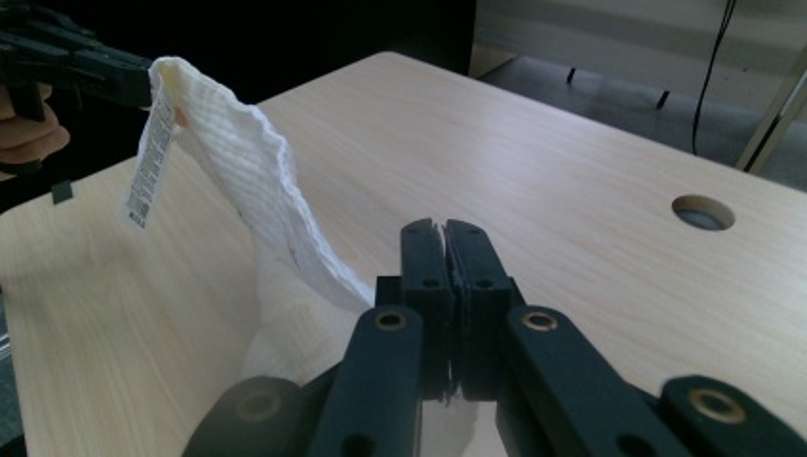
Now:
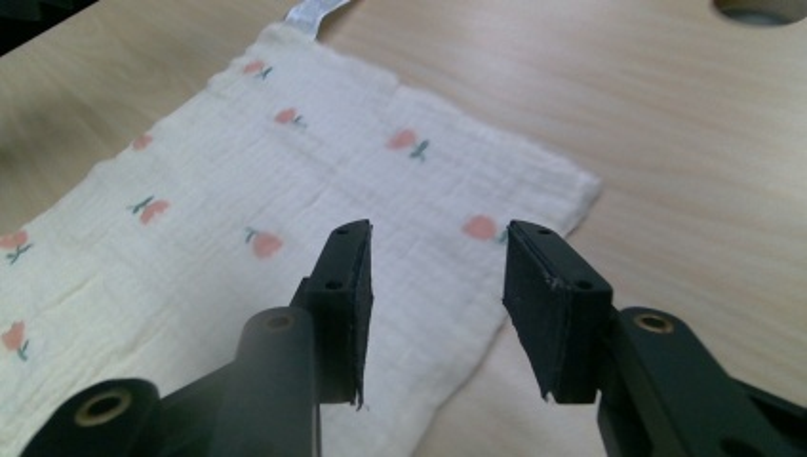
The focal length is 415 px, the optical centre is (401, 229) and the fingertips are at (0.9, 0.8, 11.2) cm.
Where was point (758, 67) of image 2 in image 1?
[699, 257]
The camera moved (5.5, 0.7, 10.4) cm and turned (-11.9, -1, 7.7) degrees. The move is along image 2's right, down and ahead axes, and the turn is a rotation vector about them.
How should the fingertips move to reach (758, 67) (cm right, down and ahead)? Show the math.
Same point in image 1: (699, 257)
Lens distortion: small
Without the rotation = (699, 257) rotated by (11.9, 1, -7.7) degrees = (711, 128)
Shift in y = 128 - 67 = 61 px
Pixels from centre = 128 - 229 = -101 px
Depth = (focal length × move down - pixels from centre × move ahead) / shift = (415 × 0.7 - (-101) × 10.4) / 61 = (290.5 - (-1050.4)) / 61 = 1340.9 / 61 = 22.0 cm
Right of the camera ≈ 19.1 cm
Down from the camera ≈ -8.7 cm
From the fingertips = (right, down, depth) - fingertips = (19.1, -8.7, 22.0) - (0.9, 0.8, 11.2) = (18.2, -9.5, 10.8) cm
Between the fingers? no
